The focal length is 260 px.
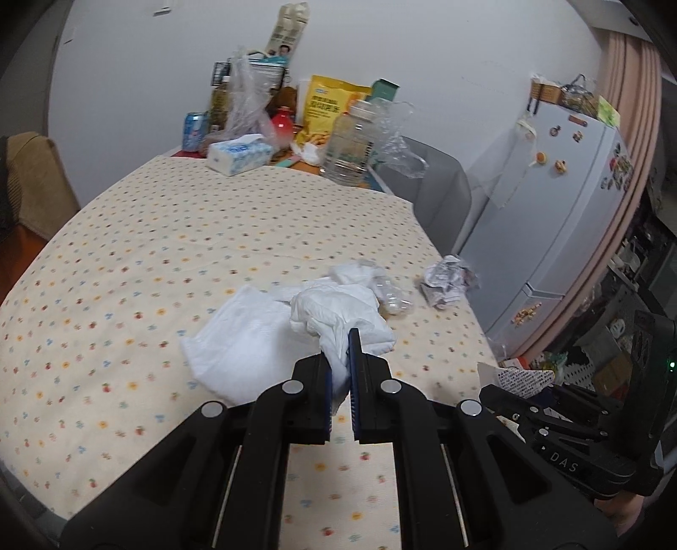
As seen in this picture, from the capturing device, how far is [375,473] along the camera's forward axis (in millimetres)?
160

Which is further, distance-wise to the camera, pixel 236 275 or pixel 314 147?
pixel 314 147

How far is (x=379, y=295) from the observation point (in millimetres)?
281

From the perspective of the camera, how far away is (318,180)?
2.003 feet

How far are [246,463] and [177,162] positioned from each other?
673 millimetres

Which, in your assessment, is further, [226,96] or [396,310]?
[226,96]

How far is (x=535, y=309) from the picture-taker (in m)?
1.019

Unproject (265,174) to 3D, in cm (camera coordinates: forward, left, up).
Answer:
(55.7, 16.9, 22.3)

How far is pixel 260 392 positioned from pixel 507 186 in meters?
1.338

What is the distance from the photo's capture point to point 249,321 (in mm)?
202

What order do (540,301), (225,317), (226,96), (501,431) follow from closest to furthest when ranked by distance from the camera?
(501,431)
(225,317)
(226,96)
(540,301)

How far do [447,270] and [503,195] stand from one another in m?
1.034

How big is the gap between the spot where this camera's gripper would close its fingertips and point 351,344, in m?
0.027

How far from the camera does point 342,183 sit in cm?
64.5

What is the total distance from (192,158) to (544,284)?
1401 millimetres

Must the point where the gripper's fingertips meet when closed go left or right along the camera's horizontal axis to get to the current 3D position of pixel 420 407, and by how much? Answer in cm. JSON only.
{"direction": "right", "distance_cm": 2.3}

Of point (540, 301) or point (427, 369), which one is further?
point (540, 301)

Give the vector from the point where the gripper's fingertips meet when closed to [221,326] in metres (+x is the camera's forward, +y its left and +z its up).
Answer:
(0.069, 0.098, -0.012)

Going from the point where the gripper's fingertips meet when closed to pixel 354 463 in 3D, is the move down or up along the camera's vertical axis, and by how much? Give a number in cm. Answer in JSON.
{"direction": "down", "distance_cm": 11.7}

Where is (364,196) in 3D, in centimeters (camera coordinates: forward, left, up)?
(62.2, -6.4, 18.4)

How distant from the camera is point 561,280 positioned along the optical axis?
0.921m

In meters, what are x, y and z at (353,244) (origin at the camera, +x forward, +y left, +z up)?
(0.423, -0.025, 0.044)

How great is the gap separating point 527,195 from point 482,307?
617mm

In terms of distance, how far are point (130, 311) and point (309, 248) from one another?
25.3cm

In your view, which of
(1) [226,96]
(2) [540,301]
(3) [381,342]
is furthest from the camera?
(2) [540,301]

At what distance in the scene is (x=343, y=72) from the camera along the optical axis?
81.0cm

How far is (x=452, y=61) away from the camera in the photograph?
2.558 ft
